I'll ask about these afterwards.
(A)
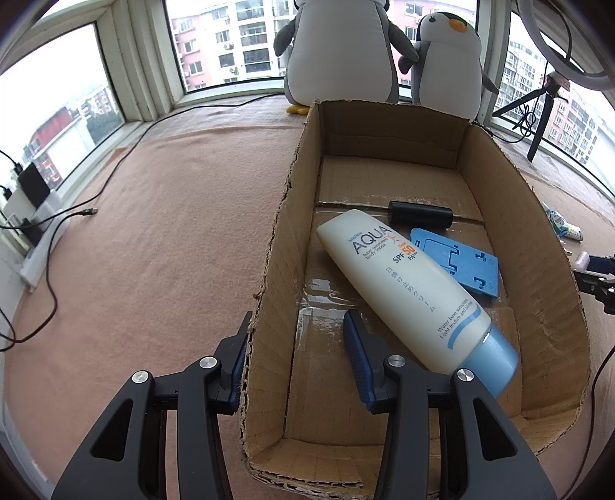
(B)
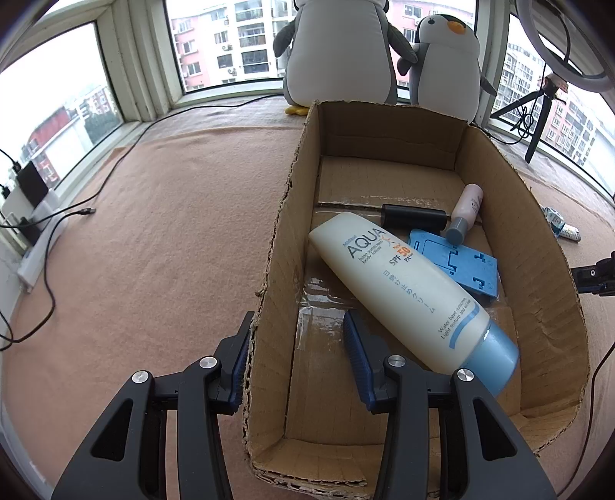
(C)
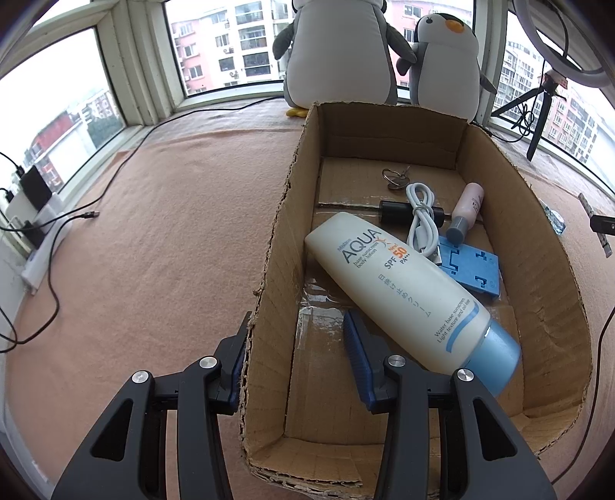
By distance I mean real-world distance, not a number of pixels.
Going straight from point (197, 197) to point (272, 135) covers 5 inches.
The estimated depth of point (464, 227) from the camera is 6 inches.
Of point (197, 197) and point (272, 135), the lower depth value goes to point (197, 197).
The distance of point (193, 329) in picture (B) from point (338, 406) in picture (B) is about 4 inches.
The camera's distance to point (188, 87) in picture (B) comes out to 16 inches.
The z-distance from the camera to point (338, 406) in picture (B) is 4 inches.
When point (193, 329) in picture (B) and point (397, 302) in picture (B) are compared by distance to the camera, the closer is point (397, 302) in picture (B).
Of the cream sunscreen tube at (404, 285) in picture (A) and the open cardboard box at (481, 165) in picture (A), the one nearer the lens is the cream sunscreen tube.
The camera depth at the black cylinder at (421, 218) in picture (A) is 6 inches.
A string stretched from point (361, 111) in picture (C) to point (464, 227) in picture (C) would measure 5 inches.
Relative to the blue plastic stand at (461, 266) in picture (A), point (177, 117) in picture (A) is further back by 10 inches.
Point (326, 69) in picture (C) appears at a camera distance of 10 inches.
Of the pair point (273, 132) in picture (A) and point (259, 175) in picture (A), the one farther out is point (273, 132) in picture (A).
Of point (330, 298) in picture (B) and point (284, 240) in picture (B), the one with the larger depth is point (330, 298) in picture (B).
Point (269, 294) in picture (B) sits 3 inches from the camera.
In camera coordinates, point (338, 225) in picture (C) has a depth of 6 inches.
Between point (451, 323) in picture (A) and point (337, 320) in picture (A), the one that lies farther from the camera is point (337, 320) in picture (A).
